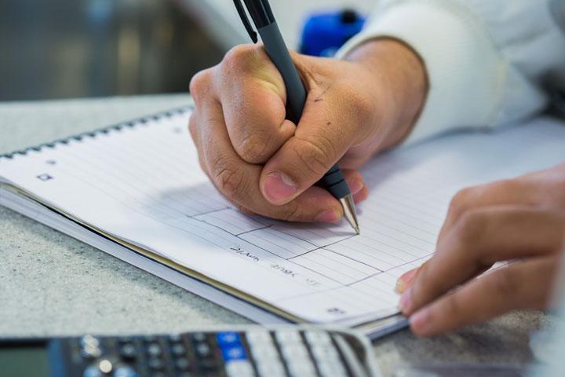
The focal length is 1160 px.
Q1. The length of the pen grip located at (297, 99) is what (cm)?
A1. 6cm

Q2. How far is the pen grip located at (297, 99) from where the picture was taken (cm)?
A2. 37cm

